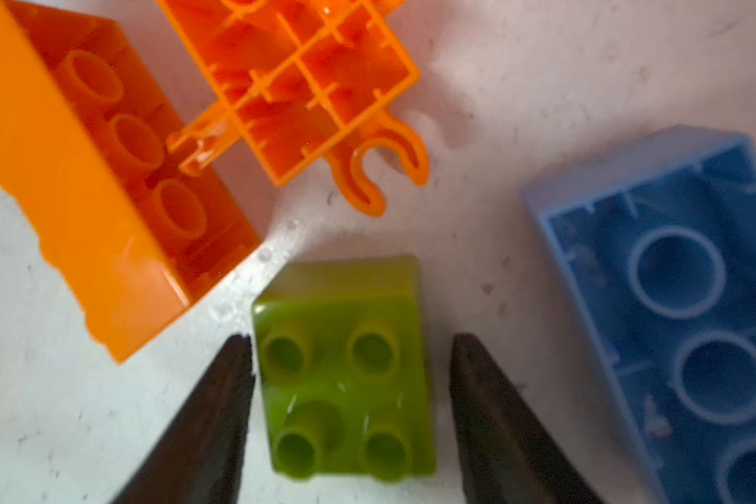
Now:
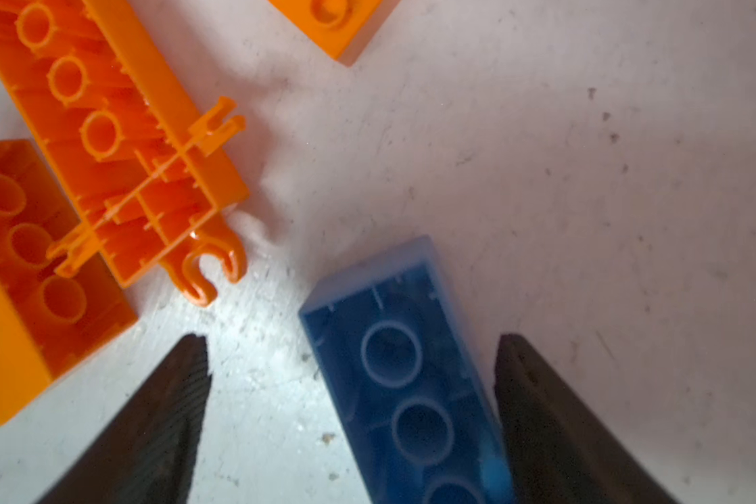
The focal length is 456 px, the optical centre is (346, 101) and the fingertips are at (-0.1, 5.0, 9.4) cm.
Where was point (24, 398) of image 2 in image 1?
[153, 326]
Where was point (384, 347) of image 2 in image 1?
[656, 265]
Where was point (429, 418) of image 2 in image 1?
[732, 360]
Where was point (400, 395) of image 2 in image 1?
[686, 329]
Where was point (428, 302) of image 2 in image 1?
[742, 198]
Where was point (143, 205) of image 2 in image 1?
[306, 75]
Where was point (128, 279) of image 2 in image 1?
[283, 176]
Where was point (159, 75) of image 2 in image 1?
out of view
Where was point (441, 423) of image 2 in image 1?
[752, 368]
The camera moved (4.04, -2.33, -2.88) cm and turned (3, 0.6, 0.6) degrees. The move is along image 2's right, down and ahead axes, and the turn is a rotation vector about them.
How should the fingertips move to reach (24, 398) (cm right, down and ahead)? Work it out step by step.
Same point in image 1: (153, 326)
Lens distortion: small
Without the rotation = (153, 326) rotated by (-3, -0.6, -0.6) degrees = (144, 360)
Disparity in x = 144 - 24 = 120 px
Pixels from centre = 144 - 346 = -202 px
Depth = (focal length × move right - pixels from centre × move ahead) / disparity = (456 × 4.04 - (-202) × (-2.88)) / 120 = (1842.24 - 581.76) / 120 = 1260.48 / 120 = 10.5 cm
Right of the camera ≈ -7.4 cm
Down from the camera ≈ 6.4 cm
Offset = (right, down, depth) - fingertips = (-7.4, 6.4, 10.5) - (-0.1, 5.0, 9.4) = (-7.3, 1.4, 1.1) cm
Between the fingers? no
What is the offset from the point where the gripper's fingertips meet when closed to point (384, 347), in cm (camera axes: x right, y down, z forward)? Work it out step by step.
Same point in image 1: (656, 265)
Lens distortion: small
Without the rotation = (656, 265) rotated by (-3, -0.6, -0.6) degrees = (657, 288)
Disparity in x = 657 - 384 = 273 px
Pixels from centre = 657 - 346 = 311 px
Depth = (focal length × move right - pixels from centre × move ahead) / disparity = (456 × 4.04 - 311 × (-2.88)) / 273 = (1842.24 - (-895.68)) / 273 = 2737.92 / 273 = 10.0 cm
Right of the camera ≈ 0.9 cm
Down from the camera ≈ 5.1 cm
Offset = (right, down, depth) - fingertips = (0.9, 5.1, 10.0) - (-0.1, 5.0, 9.4) = (1.0, 0.1, 0.6) cm
Between the fingers? yes
